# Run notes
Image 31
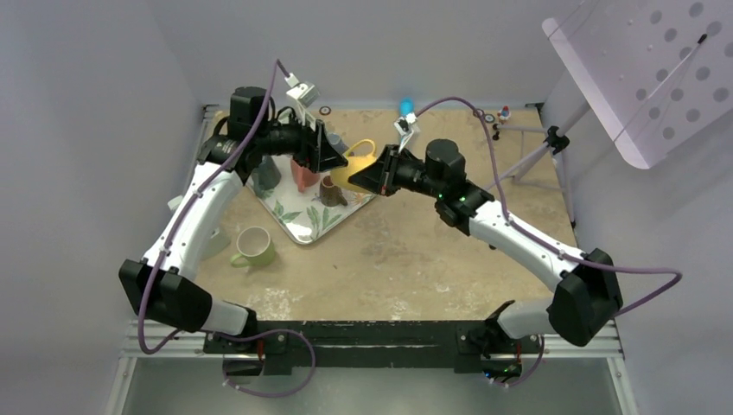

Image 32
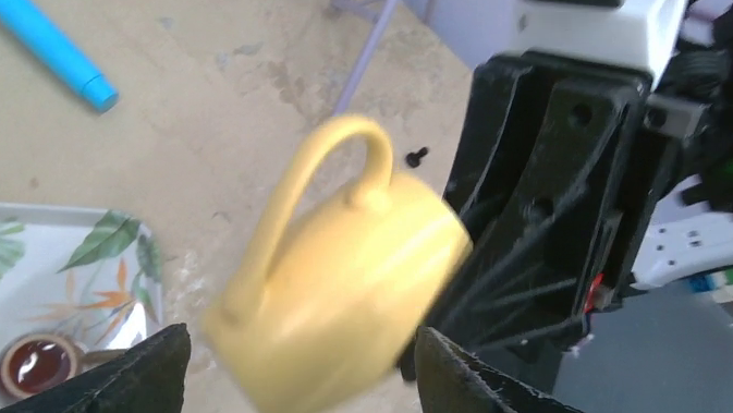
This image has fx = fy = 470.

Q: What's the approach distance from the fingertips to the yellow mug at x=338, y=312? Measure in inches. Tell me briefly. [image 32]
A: About 0.8 inches.
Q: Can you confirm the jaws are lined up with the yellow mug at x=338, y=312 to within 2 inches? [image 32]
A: yep
